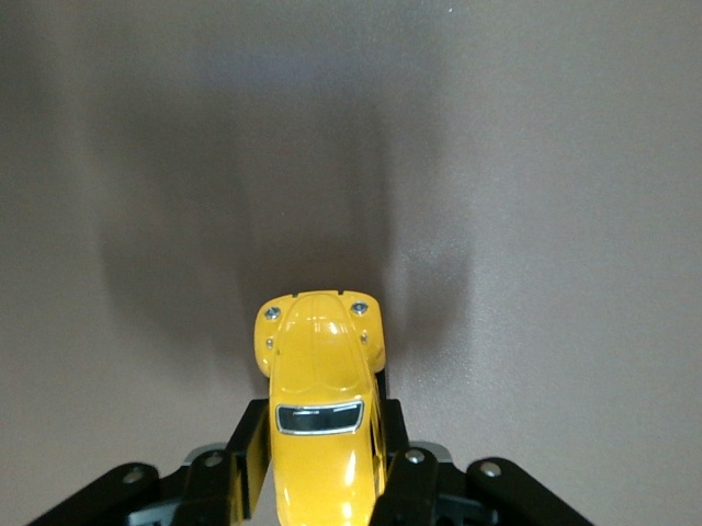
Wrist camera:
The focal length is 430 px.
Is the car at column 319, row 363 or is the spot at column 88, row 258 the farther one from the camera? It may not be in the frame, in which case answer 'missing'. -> the spot at column 88, row 258
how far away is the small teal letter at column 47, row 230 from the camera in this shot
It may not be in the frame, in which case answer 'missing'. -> missing
